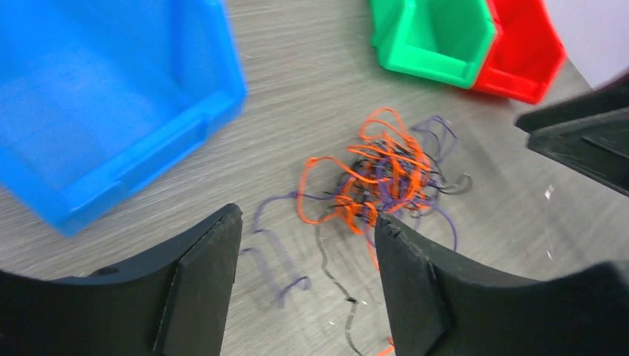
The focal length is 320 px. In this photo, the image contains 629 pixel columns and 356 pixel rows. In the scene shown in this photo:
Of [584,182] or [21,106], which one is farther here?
[584,182]

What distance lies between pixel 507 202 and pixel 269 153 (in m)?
0.290

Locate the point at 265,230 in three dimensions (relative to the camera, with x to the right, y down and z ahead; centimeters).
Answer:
(-4.1, 4.3, 26.9)

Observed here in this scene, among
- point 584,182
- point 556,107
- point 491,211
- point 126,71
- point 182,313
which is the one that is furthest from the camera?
point 584,182

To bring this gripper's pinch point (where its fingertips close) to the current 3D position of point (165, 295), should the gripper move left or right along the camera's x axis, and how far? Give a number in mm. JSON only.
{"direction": "left", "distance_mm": 31}

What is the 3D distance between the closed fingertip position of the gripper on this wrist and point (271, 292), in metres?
0.128

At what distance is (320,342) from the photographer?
250mm

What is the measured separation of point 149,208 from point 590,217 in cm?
52.7

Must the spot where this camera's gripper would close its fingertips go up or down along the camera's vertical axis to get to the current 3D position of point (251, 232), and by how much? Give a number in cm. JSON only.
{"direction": "down", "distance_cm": 2.6}

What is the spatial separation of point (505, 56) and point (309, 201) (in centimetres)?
40.3

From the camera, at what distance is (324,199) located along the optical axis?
0.298 m

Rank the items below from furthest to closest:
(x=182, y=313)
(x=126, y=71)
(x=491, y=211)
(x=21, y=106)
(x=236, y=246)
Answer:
1. (x=491, y=211)
2. (x=126, y=71)
3. (x=21, y=106)
4. (x=236, y=246)
5. (x=182, y=313)

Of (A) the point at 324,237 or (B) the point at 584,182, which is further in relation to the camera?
(B) the point at 584,182

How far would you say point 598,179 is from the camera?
0.243 metres

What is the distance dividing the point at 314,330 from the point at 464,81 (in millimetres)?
330

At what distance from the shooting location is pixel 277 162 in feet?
0.972

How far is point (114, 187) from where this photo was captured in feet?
0.638

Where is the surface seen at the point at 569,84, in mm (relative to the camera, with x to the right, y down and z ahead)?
(435, -160, 541)

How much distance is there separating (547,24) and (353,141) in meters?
0.330

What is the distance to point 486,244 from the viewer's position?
34.5 cm

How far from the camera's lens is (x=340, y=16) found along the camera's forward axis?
40.5cm

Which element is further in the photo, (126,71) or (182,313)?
(126,71)

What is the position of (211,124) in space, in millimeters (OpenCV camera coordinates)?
(-78, -40, 240)

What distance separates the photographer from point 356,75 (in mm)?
375

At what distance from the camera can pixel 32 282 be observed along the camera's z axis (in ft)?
0.136

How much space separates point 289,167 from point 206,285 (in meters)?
0.204

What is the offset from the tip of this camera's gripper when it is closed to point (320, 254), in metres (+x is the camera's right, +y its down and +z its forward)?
(0.008, 0.047, 0.127)
